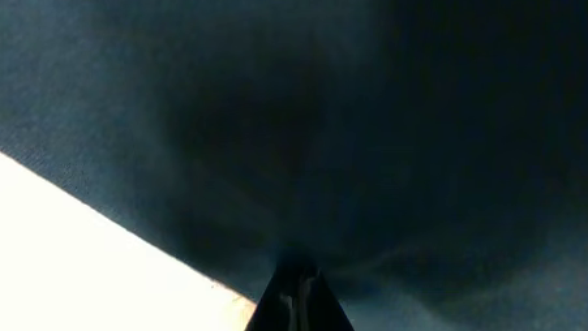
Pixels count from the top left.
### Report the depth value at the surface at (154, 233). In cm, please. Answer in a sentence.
Measured from the camera, the surface at (154, 233) is 9.8cm away.

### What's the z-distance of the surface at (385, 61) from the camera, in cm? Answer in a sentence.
The distance from the camera to the surface at (385, 61) is 8.2cm.

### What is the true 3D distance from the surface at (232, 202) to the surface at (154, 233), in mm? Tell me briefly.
Straight-line distance, the surface at (232, 202) to the surface at (154, 233): 20mm.

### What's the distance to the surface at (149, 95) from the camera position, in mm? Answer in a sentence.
The surface at (149, 95) lies at roughly 83mm from the camera.

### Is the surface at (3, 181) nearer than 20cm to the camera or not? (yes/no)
yes

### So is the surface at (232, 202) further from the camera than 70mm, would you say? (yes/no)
yes

